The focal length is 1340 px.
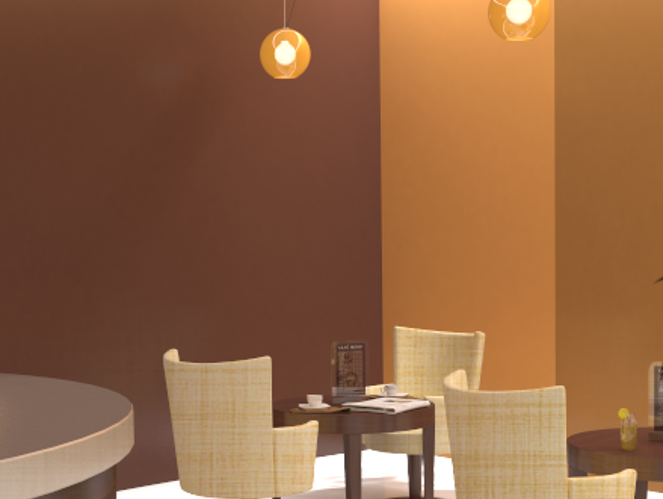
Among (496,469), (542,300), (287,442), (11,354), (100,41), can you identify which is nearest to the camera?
(496,469)

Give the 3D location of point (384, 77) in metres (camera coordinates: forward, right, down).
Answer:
(9.19, 0.36, -1.16)

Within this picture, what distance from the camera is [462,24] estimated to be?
340 inches

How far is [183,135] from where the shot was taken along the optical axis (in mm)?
8094

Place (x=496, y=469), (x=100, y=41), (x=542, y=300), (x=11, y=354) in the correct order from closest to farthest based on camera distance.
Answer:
(x=496, y=469) < (x=11, y=354) < (x=100, y=41) < (x=542, y=300)

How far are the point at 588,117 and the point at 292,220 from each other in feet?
6.59

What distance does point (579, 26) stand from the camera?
313 inches

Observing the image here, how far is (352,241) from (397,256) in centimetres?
33

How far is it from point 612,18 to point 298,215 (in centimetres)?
233

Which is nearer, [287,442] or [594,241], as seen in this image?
[287,442]

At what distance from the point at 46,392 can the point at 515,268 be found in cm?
474

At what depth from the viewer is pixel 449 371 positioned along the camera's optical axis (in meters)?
7.94

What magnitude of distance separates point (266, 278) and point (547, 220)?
180cm

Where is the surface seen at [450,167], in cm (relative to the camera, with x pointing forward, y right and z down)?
(873, 77, -53)

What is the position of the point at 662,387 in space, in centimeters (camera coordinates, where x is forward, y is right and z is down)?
(569, 140, 59)

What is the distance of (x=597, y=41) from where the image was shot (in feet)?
25.7

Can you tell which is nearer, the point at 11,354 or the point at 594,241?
the point at 11,354

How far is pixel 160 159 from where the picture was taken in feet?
26.1

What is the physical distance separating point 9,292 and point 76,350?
0.57m

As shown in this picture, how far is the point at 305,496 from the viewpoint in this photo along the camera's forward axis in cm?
802

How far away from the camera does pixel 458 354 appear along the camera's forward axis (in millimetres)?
7898

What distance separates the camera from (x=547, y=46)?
8115mm
